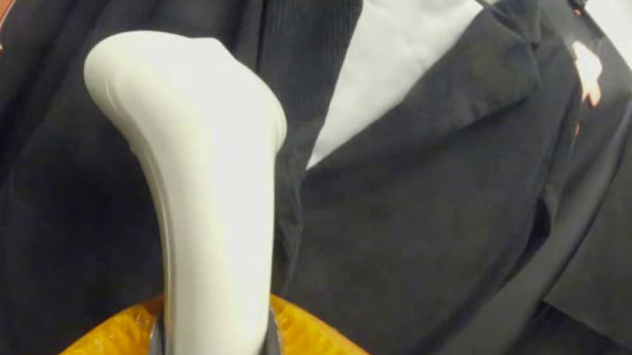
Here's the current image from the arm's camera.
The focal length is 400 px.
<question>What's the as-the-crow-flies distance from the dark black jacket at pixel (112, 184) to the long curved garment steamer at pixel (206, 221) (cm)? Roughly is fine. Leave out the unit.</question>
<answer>11</answer>
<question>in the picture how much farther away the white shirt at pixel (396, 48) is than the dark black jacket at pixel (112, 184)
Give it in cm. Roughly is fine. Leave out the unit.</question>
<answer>6</answer>
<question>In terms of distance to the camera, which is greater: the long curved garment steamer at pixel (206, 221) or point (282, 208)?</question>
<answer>point (282, 208)</answer>
